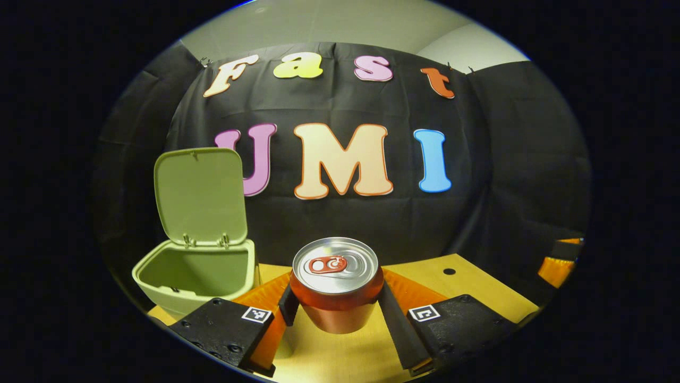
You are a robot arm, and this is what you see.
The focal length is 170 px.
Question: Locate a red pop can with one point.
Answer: [336, 283]

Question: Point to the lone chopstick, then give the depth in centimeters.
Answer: Not visible.

